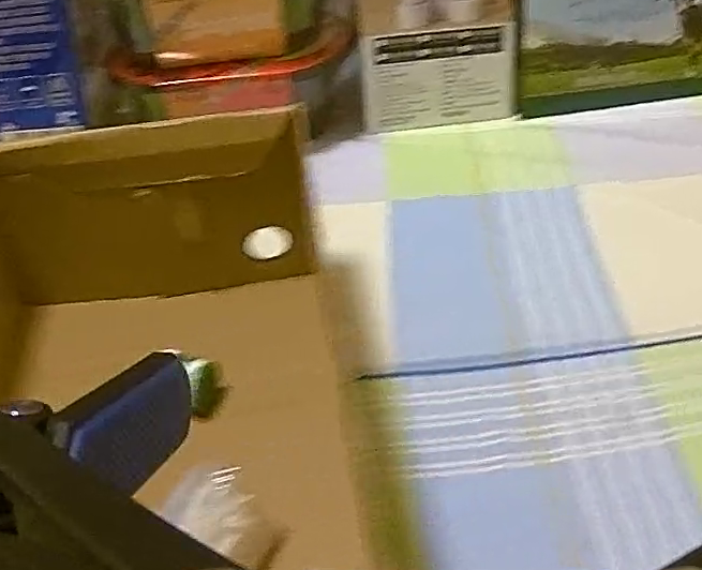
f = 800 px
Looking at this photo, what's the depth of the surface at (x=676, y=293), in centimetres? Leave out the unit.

49.9

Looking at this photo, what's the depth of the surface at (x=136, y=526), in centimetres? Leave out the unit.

7.6

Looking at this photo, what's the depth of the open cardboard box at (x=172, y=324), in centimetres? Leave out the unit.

51.2

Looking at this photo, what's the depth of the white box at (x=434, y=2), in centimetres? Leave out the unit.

60.5

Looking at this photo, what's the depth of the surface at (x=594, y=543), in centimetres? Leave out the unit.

36.9

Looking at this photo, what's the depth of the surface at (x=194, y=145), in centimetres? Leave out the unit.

46.2

